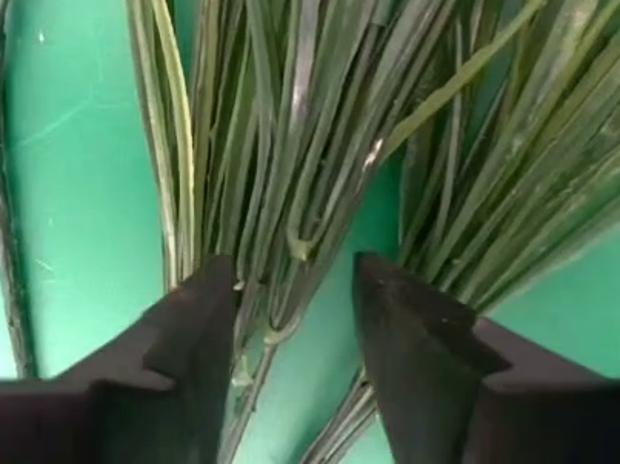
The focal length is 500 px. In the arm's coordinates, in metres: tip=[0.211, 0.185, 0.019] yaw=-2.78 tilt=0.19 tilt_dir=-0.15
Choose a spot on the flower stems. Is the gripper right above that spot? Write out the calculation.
Flower stems: at (285, 111)
Where the gripper would land: (304, 253)
Error right in the image ≈ -0.006 m
Error up in the image ≈ 0.033 m
Image right, in the arm's axes = (cos(yaw), sin(yaw)) = (cos(-2.78), sin(-2.78)) = (-0.935, -0.354)
Image up, in the arm's axes = (-sin(yaw), cos(yaw)) = (0.354, -0.935)
Move = error right · image right + error up · image up = -0.006 · (-0.935, -0.354) + 0.033 · (0.354, -0.935) = (0.017, -0.029) m
New position = tip + move = (0.211, 0.185) + (0.017, -0.029) = (0.228, 0.156) m
Distance to move = √(0.017² + (-0.029)²) = 0.034 m
Lined up (within 0.02 m)? 0.034 ≥ 0.02, so no
